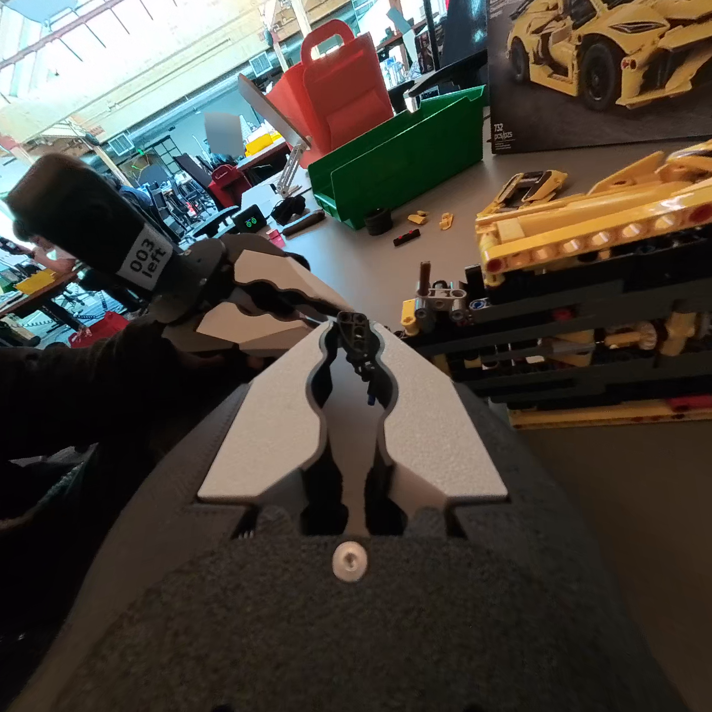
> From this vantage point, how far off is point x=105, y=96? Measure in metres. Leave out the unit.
4.553
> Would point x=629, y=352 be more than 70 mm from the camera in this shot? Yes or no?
yes
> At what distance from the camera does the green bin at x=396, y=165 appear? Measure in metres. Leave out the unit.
0.491
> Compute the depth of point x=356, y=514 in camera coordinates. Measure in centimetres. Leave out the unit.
18.5
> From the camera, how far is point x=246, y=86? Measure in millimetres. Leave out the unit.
799
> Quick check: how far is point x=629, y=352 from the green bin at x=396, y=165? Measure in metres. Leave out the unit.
0.474
